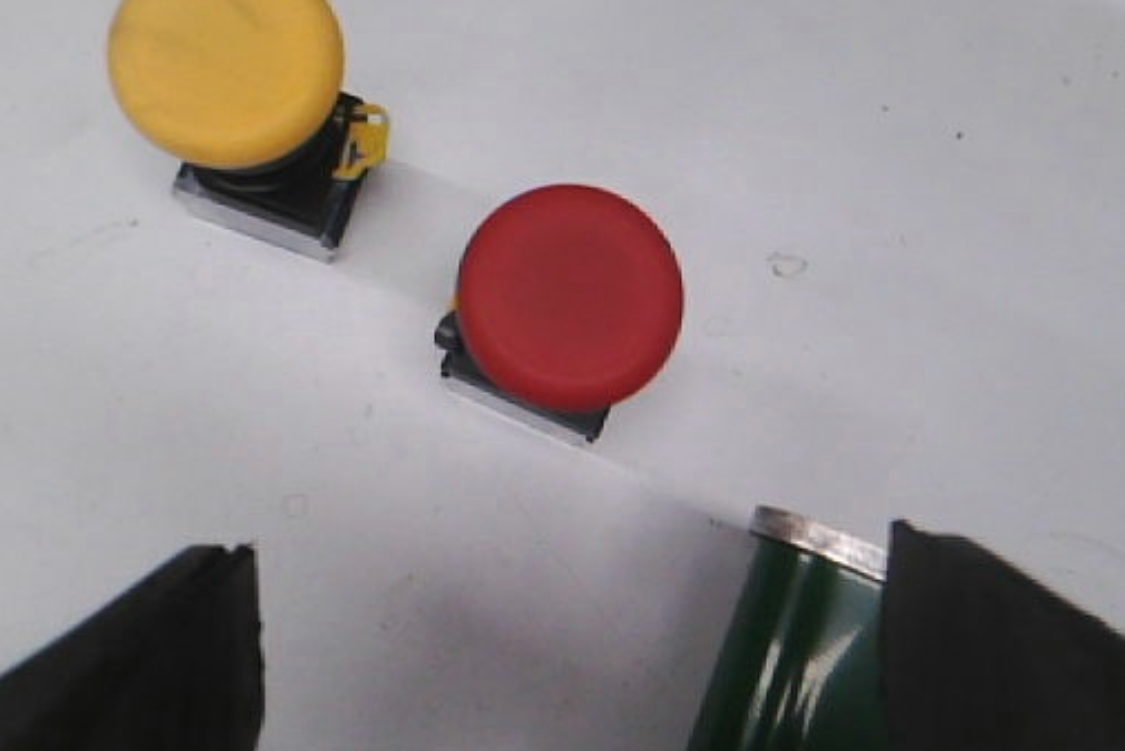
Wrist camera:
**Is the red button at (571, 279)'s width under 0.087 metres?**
Yes

